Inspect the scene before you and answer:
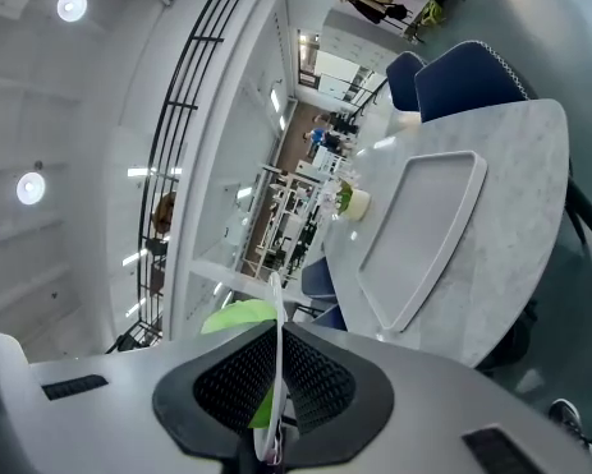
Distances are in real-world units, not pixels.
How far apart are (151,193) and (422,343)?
4.314 m

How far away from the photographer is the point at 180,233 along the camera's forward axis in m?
2.998

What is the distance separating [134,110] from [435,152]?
15.898 feet

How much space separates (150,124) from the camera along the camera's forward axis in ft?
9.327

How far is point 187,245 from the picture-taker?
312.4cm

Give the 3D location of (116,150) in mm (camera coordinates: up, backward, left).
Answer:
(1901, -2994, 3893)

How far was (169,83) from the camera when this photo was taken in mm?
2531

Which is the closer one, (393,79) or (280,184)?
(393,79)

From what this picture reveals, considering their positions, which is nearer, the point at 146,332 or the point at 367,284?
the point at 367,284

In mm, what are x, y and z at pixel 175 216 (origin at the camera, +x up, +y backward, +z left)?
(333, -2850, 1992)

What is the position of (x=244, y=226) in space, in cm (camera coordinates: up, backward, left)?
(16.9, -316.7, 85.8)

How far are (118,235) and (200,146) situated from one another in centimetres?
382.9

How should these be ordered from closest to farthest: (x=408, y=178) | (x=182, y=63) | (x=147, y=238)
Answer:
(x=408, y=178), (x=182, y=63), (x=147, y=238)

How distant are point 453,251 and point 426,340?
0.545 ft

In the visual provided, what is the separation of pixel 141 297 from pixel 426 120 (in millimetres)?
5802

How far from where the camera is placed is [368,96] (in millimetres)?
4597

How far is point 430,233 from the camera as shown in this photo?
0.370 m

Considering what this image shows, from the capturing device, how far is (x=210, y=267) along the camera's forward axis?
3.297 metres

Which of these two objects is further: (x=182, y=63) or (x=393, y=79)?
(x=182, y=63)

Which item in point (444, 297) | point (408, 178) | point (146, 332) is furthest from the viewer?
point (146, 332)

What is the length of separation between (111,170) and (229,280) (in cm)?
368.7

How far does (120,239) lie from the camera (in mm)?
4118

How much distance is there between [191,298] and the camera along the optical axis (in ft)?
13.157
